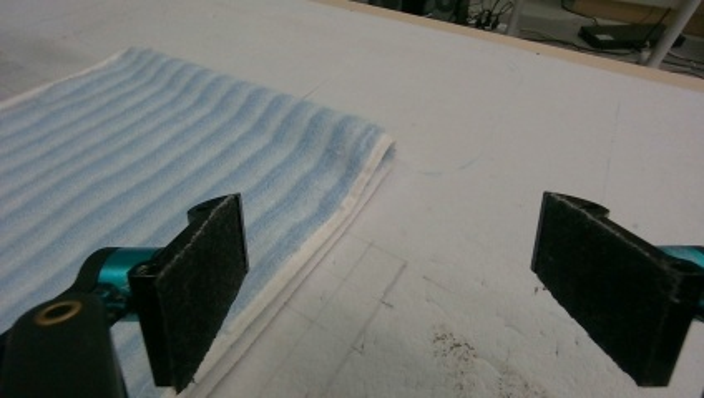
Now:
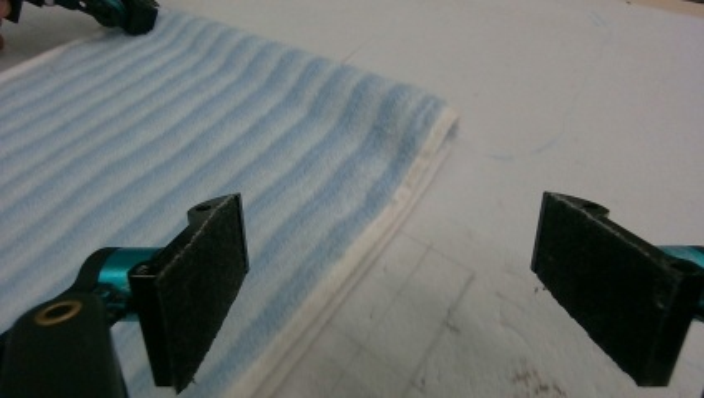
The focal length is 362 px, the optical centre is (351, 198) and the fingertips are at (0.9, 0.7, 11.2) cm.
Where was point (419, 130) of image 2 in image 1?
[362, 151]
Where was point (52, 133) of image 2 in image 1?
[40, 157]
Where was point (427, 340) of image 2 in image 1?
[366, 314]
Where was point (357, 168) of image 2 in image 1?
[312, 182]
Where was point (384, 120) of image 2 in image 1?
[335, 144]
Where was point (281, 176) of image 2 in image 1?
[248, 190]
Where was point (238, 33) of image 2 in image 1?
[211, 73]
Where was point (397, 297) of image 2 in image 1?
[343, 283]
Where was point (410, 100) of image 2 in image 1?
[356, 128]
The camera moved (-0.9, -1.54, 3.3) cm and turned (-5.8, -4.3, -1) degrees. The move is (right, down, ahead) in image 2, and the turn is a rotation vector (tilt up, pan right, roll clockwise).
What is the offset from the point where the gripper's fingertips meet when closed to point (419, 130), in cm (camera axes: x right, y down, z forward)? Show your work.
In image 1: (362, 151)
Lens distortion: small
Without the rotation = (362, 151) rotated by (5.8, 4.3, 1) degrees = (391, 113)
Shift in x = 391 − 419 = -28 px
Pixels from centre = 391 − 351 = 40 px
Depth = (focal length × move right − pixels from centre × move ahead) ÷ shift = (362 × (-0.9) − 40 × 3.3) ÷ (-28) = (-325.8 − 132) ÷ (-28) = -457.8 ÷ (-28) = 16.4 cm
Right of the camera = (x − centre x) × depth ÷ focal length = (419 − 351) × 16.4 ÷ 362 = 3.1 cm
Down from the camera = (y − centre y) × depth ÷ focal length = (130 − 198) × 16.4 ÷ 362 = -3.1 cm
From the fingertips = (right, down, depth) − fingertips = (3.1, -3.1, 16.4) − (0.9, 0.7, 11.2) = (2.2, -3.8, 5.2) cm
Between the fingers? no
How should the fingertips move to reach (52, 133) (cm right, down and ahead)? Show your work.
In image 1: (40, 157)
Lens distortion: small
Without the rotation = (40, 157) rotated by (5.8, 4.3, 1) degrees = (81, 118)
Shift in x = 81 − 52 = 29 px
Pixels from centre = 81 − 351 = -270 px
Depth = (focal length × move right − pixels from centre × move ahead) ÷ shift = (362 × (-0.9) − (-270) × 3.3) ÷ 29 = (-325.8 − (-891)) ÷ 29 = 565.2 ÷ 29 = 19.5 cm
Right of the camera ≈ -16.3 cm
Down from the camera ≈ -3.6 cm
From the fingertips = (right, down, depth) − fingertips = (-16.3, -3.6, 19.5) − (0.9, 0.7, 11.2) = (-17.2, -4.3, 8.3) cm
Between the fingers? no
